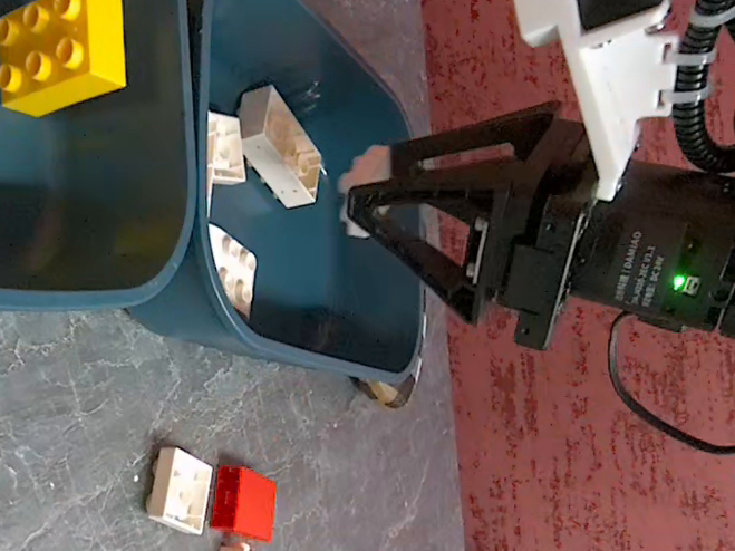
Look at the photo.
Question: The point at <312, 206> — depth, in mm? Reply in plain English.
Answer: The camera sees the point at <312, 206> at a depth of 514 mm.

Question: For this image, determine the depth of the point at <160, 306>. Give it in mm. Reply in plain English.
Answer: The depth of the point at <160, 306> is 313 mm.

Question: is the point at <27, 483> more distant from the lens than the point at <493, 300>
Return a boolean.
Answer: false

Question: More than 1000 mm between the camera and the point at <327, 133>? Return a boolean.
Answer: false

